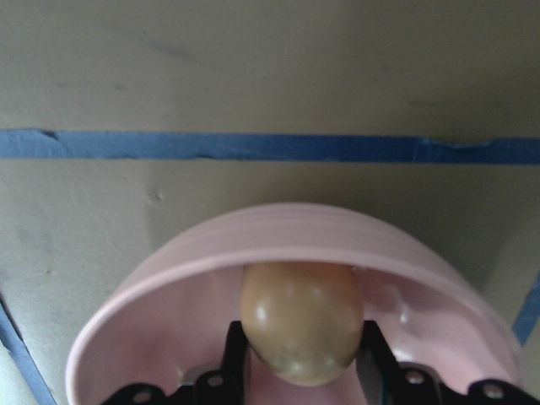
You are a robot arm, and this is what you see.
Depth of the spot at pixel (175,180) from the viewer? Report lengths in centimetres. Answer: roughly 13.6 cm
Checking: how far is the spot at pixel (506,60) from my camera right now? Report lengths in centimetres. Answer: roughly 11.3 cm
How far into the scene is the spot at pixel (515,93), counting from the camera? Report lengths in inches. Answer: roughly 4.6 in
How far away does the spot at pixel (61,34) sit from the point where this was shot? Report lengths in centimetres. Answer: roughly 11.2 cm
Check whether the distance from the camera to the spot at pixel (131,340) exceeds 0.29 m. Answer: no
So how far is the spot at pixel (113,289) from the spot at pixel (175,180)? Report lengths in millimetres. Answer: roughly 64 mm
